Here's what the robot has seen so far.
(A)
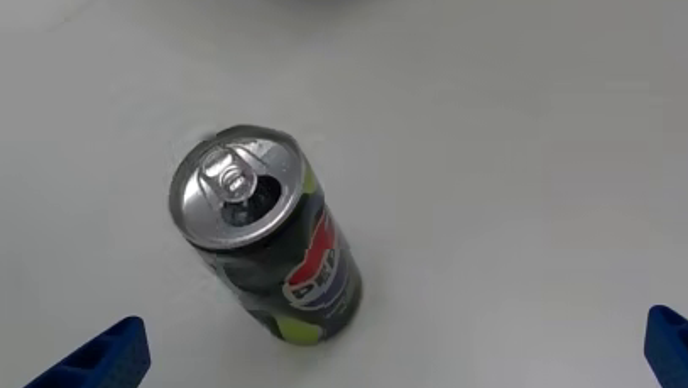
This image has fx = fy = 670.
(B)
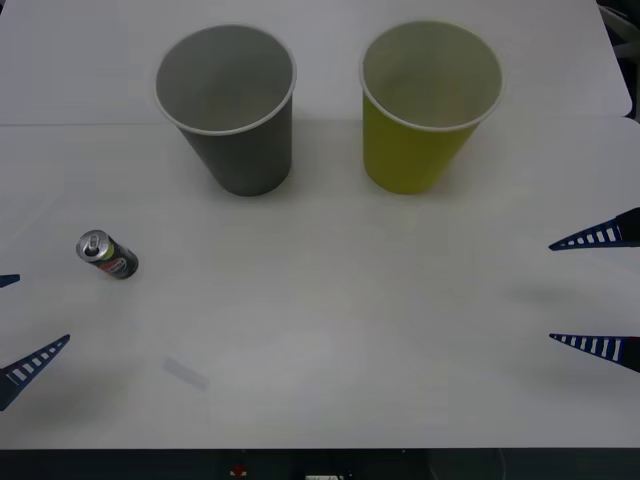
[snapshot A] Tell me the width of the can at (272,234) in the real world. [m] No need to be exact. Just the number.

0.05

